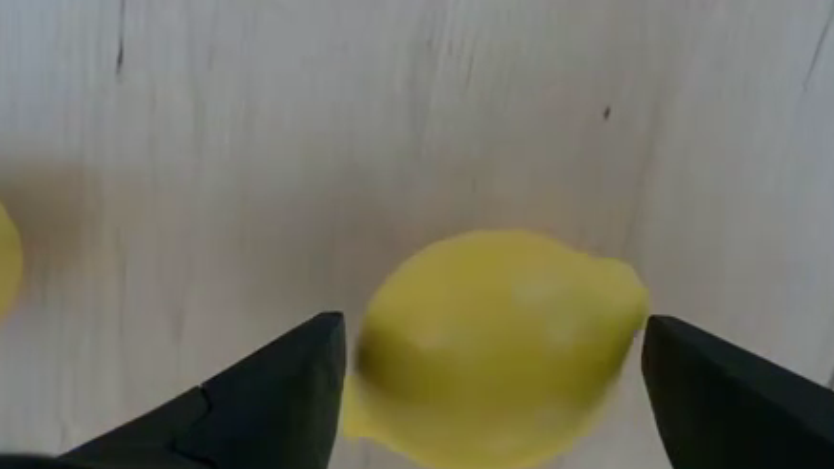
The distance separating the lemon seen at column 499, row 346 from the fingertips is 7 millimetres.
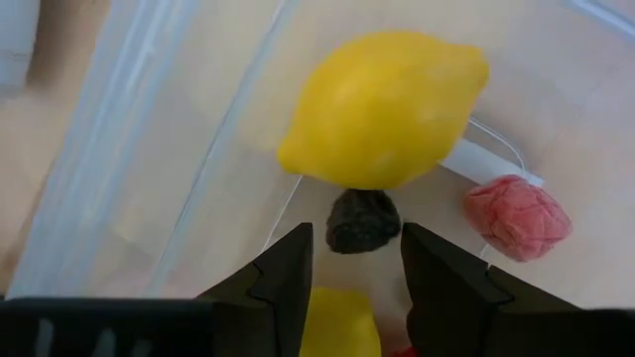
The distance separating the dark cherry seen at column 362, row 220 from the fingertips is 14 millimetres.
